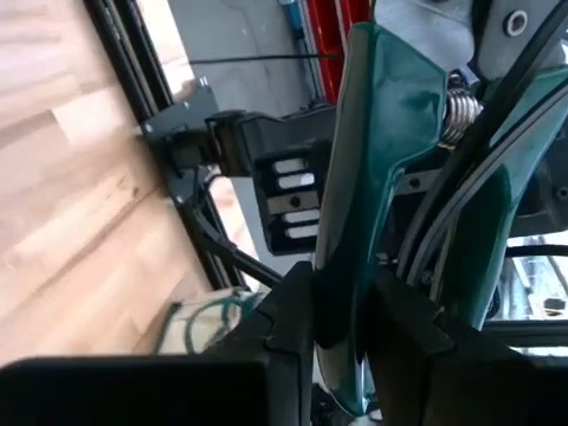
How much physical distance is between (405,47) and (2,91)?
40.8cm

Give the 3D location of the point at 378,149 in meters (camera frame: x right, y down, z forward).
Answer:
(0.019, -0.013, 0.075)

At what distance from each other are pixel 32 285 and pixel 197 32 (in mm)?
2270

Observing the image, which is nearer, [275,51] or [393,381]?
[393,381]

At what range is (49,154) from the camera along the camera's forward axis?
0.396m

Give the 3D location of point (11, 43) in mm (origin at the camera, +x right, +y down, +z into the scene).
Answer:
(-255, -159, 370)

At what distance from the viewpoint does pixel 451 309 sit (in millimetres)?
96

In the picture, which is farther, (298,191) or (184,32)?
(184,32)

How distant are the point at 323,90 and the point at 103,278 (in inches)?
163.41

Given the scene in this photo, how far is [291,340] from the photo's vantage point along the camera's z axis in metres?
0.064

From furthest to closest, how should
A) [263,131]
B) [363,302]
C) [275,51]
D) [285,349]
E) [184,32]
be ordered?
1. [275,51]
2. [184,32]
3. [263,131]
4. [363,302]
5. [285,349]

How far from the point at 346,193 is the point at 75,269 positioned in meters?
0.408

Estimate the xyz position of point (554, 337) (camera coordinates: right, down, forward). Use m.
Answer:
(0.396, 0.183, 0.534)

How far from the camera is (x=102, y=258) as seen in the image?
0.445m

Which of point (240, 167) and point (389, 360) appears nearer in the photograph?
point (389, 360)

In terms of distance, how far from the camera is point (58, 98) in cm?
41.2

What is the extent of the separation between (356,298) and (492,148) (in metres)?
0.046

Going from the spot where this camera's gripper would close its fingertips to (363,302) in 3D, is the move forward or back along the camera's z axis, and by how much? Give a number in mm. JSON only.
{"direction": "back", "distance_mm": 21}

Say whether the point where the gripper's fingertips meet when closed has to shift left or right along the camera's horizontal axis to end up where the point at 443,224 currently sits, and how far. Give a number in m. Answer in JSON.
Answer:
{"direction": "right", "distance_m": 0.022}

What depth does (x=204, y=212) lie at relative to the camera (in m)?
0.633

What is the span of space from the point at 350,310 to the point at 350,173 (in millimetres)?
31

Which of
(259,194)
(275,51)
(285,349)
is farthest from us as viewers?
(275,51)

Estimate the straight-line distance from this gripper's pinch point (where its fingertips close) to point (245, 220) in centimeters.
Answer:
68.6

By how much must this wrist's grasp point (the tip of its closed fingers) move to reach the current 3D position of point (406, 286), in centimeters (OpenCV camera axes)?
(1.2, -0.3, -2.5)

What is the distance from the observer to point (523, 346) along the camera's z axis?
1.810ft

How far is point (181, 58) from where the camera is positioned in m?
0.630

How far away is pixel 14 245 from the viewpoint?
1.161 feet
